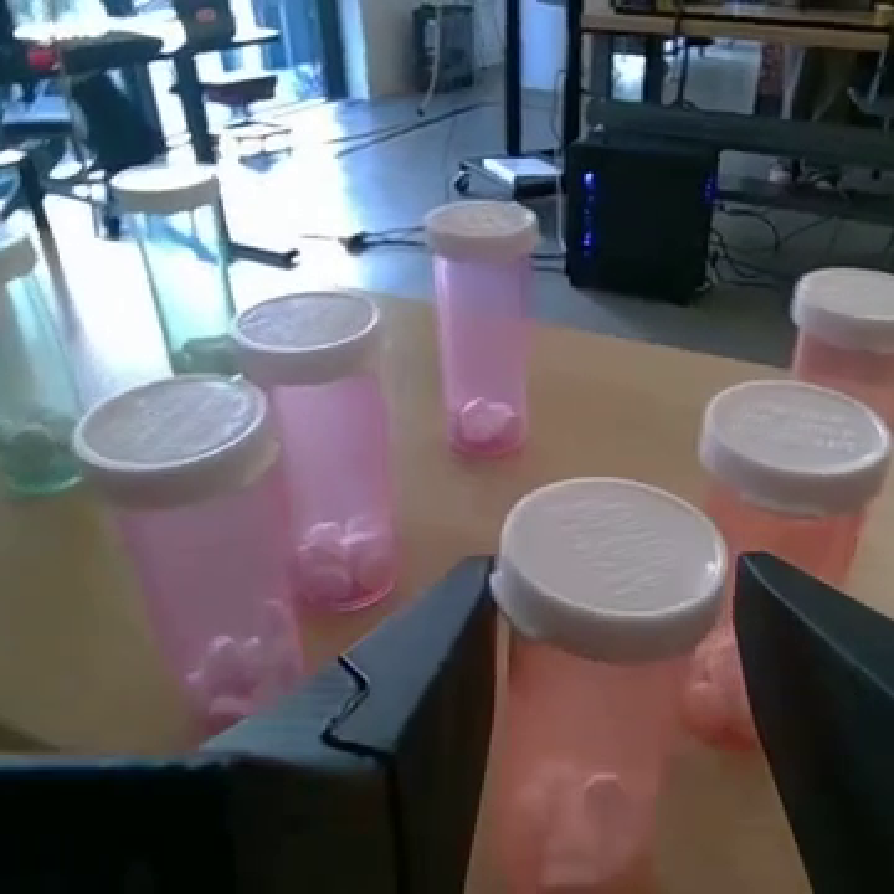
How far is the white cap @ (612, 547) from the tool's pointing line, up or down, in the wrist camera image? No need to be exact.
up: 0.01 m
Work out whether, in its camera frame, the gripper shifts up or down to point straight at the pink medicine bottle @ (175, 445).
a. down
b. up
b.
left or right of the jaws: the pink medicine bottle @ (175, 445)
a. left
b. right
a.
